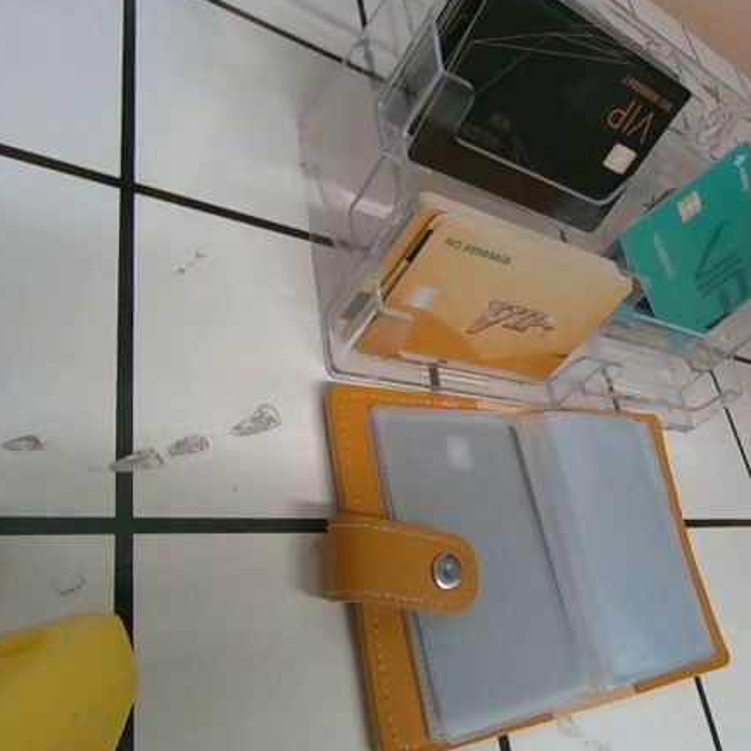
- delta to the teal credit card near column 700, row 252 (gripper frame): right 9.2 centimeters / up 0.5 centimeters / forward 19.5 centimeters
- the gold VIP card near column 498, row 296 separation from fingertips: 14.1 centimeters
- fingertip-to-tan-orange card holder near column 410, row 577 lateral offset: left 1.4 centimeters
